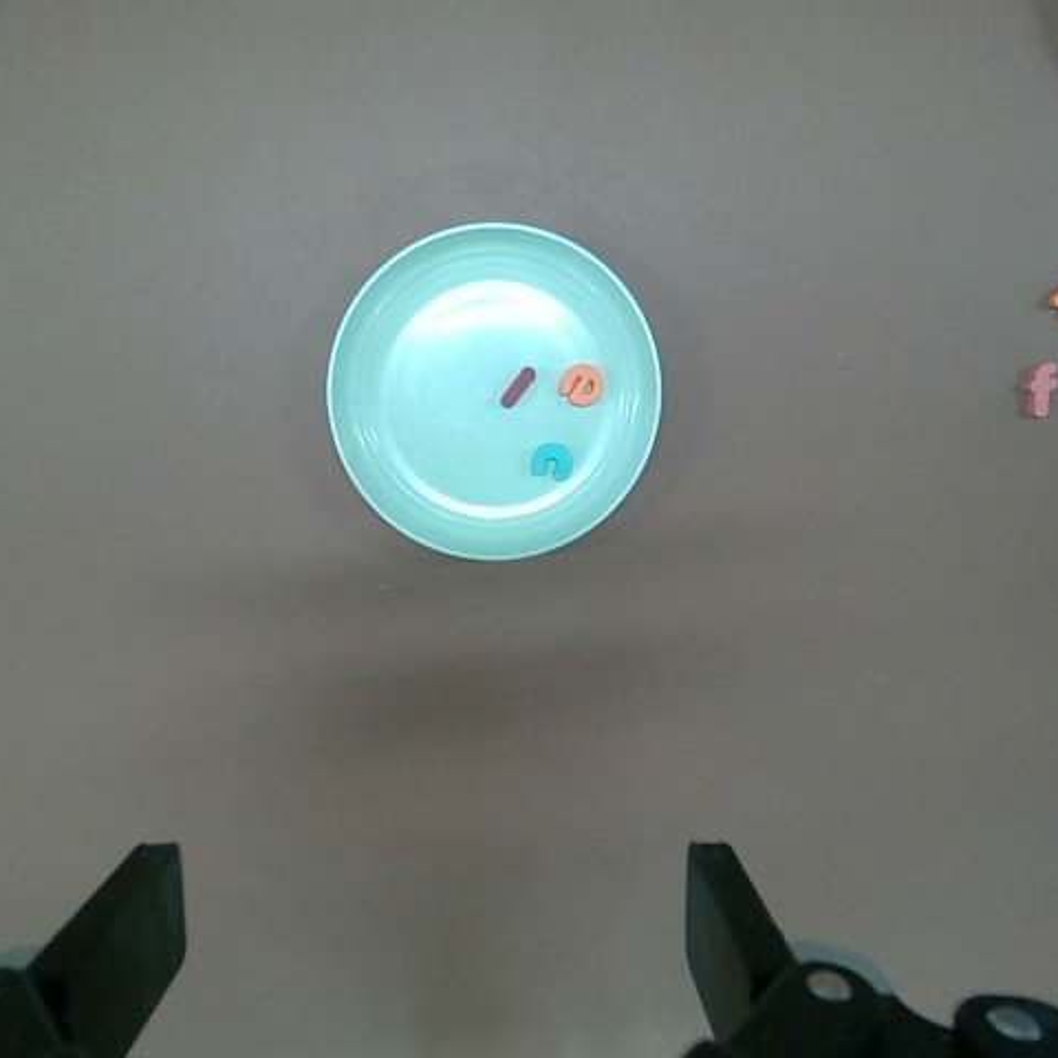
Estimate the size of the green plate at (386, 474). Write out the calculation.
Physical size ≈ 19.9 cm
Edges: (494, 223), (494, 560)
Size in pixels = 560 − 223 = 337 px
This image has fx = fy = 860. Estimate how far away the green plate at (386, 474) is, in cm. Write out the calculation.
Depth = focal length × physical size ÷ size in pixels = 860 × 19.9 ÷ 337 = 50.8 cm
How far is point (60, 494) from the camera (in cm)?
53.6
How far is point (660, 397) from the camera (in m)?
0.509
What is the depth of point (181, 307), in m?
0.516
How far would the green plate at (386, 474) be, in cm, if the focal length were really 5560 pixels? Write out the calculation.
Depth = focal length × physical size ÷ size in pixels = 5560 × 19.9 ÷ 337 = 328.3 cm
